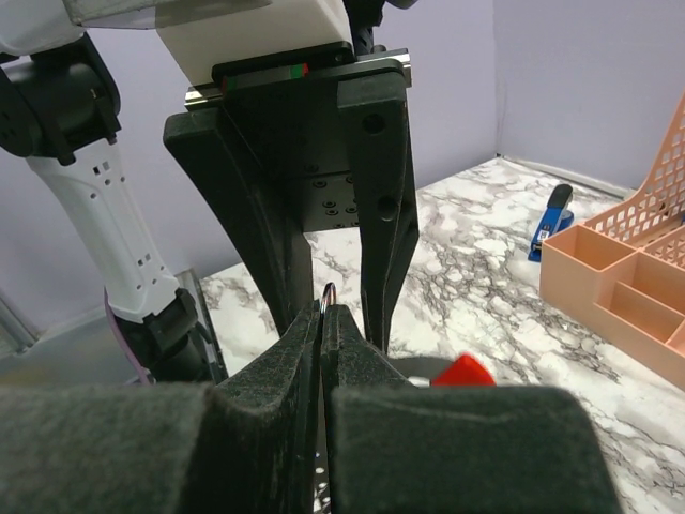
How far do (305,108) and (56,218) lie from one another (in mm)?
709

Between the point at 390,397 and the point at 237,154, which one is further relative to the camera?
the point at 237,154

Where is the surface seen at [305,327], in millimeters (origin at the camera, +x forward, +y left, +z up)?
(116, 11, -19)

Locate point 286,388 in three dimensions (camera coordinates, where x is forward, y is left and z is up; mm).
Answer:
(75, 10, -23)

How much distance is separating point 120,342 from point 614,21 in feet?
2.797

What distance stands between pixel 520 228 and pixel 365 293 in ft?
2.020

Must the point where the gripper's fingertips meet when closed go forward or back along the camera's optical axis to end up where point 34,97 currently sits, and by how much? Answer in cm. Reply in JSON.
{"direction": "forward", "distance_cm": 17.2}

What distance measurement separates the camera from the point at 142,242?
0.440 meters

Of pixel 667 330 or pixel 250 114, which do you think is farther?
pixel 667 330

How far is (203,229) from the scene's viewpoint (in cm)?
79.6

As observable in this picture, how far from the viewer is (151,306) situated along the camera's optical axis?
0.468m

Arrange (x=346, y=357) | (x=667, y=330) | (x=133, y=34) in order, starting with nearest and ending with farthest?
(x=346, y=357), (x=667, y=330), (x=133, y=34)

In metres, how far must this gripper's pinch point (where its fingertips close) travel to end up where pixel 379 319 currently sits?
0.033

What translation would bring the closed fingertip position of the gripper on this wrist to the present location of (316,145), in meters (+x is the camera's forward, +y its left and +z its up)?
(0.011, 0.004, 0.062)

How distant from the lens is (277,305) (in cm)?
17.6

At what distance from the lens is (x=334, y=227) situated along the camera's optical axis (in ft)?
0.717

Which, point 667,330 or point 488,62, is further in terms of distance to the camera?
point 488,62

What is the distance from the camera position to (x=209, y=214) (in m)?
0.789

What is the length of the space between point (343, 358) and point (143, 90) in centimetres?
70.7

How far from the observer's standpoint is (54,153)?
344 mm

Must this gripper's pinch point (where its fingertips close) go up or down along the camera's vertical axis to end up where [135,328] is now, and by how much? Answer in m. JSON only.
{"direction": "down", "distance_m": 0.060}

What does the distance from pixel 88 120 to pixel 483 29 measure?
0.792 meters

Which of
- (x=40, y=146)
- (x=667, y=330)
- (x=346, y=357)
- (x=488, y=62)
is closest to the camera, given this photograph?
(x=346, y=357)

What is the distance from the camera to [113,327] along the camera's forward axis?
476 millimetres

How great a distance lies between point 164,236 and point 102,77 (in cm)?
44.2

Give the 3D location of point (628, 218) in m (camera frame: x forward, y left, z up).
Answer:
(0.577, -0.394, 0.055)

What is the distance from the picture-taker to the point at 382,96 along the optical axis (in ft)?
0.411
